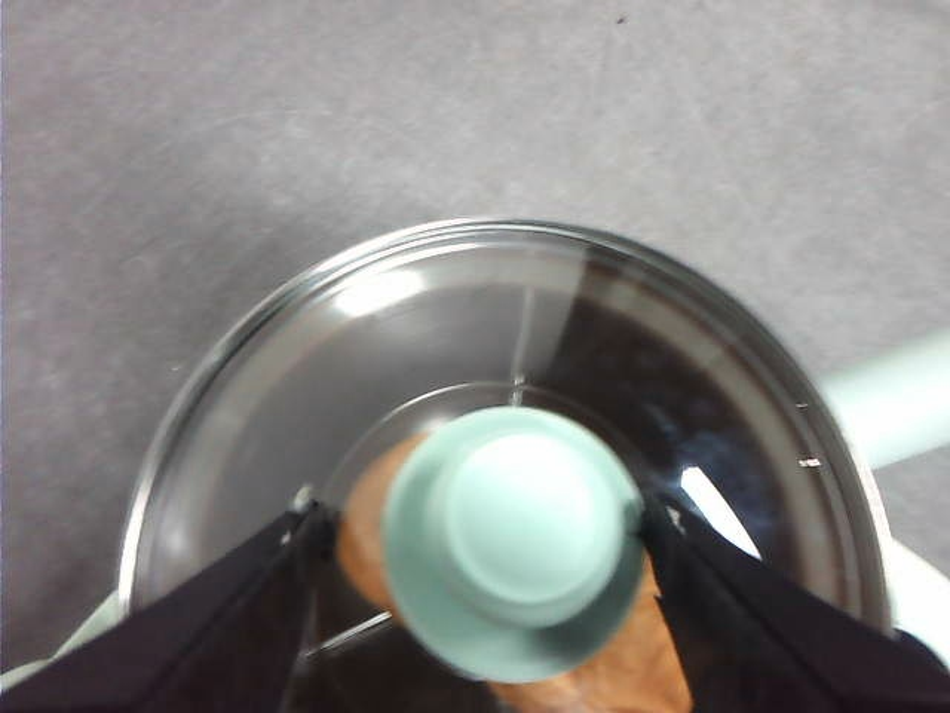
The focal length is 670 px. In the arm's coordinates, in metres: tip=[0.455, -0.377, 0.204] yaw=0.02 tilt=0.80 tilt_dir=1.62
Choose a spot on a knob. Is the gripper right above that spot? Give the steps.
Knob: at (512, 520)
Going straight down, the gripper lands at: (491, 519)
Gap right in the picture ≈ 0.004 m
Gap up in the picture ≈ -0.004 m
Picture right, in the arm's axes = (cos(yaw), sin(yaw)) = (cos(0.02), sin(0.02)) = (1.000, 0.020)
Picture up, in the arm's axes = (-sin(yaw), cos(yaw)) = (-0.020, 1.000)
Move = gap right * picture right + gap up * picture up = 0.004 * (1.000, 0.020) + (-0.004) * (-0.020, 1.000) = (0.004, -0.004) m
Goal = tip + move = (0.455, -0.377) + (0.004, -0.004) = (0.459, -0.381) m
Length of the move = sqrt(0.004^2 + (-0.004)^2) = 0.006 m
Lined up (within 0.02 m)? 0.006 < 0.02, so yes
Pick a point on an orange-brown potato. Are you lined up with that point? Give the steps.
Orange-brown potato: at (364, 513)
Going straight down, the gripper lands at: (491, 519)
Gap right in the picture ≈ -0.033 m
Gap up in the picture ≈ 0.011 m
Picture right, in the arm's axes = (cos(yaw), sin(yaw)) = (cos(0.02), sin(0.02)) = (1.000, 0.020)
Picture up, in the arm's axes = (-sin(yaw), cos(yaw)) = (-0.020, 1.000)
Move = gap right * picture right + gap up * picture up = -0.033 * (1.000, 0.020) + 0.011 * (-0.020, 1.000) = (-0.033, 0.010) m
Goal = tip + move = (0.455, -0.377) + (-0.033, 0.010) = (0.422, -0.367) m
Length of the move = sqrt((-0.033)^2 + 0.010^2) = 0.034 m
Lined up (within 0.02 m)? 0.034 >= 0.02, so no
